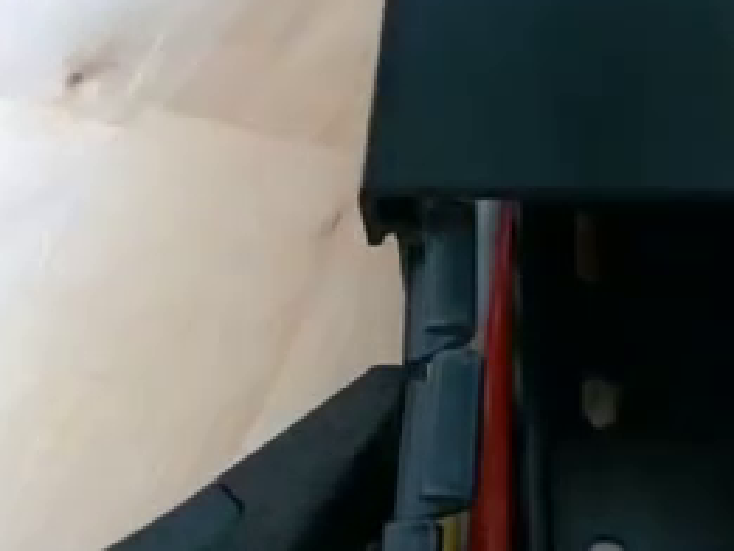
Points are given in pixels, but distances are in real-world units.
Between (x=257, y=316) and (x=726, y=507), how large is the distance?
6.0 centimetres

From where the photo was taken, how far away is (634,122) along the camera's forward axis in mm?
87

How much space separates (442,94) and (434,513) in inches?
1.63

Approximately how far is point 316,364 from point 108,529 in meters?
0.029

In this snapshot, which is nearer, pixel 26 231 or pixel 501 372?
pixel 501 372

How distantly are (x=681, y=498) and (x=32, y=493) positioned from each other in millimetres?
73

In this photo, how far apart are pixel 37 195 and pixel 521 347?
73 mm

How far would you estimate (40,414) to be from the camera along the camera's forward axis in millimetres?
117

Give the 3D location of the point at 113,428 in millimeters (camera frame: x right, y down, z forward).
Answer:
(-29, 18, 114)

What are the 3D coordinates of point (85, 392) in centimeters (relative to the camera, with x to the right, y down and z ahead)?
(-3.3, 1.4, 11.7)

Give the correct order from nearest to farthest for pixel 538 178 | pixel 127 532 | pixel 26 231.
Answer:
pixel 538 178, pixel 127 532, pixel 26 231

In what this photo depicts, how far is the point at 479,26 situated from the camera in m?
0.096

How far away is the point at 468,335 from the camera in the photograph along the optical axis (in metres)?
0.084

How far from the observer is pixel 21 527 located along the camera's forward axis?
0.111 metres

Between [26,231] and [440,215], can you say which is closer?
[440,215]

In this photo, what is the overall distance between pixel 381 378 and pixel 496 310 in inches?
0.64

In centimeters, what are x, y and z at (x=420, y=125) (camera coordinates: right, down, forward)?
(0.6, -1.5, 9.0)

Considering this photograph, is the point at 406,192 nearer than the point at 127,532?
Yes

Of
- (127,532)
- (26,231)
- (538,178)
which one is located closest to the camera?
(538,178)

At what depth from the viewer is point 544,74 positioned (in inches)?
3.60

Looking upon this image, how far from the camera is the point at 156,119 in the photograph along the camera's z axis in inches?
5.36

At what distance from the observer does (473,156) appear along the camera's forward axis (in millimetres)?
88

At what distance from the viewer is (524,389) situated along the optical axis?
0.096m
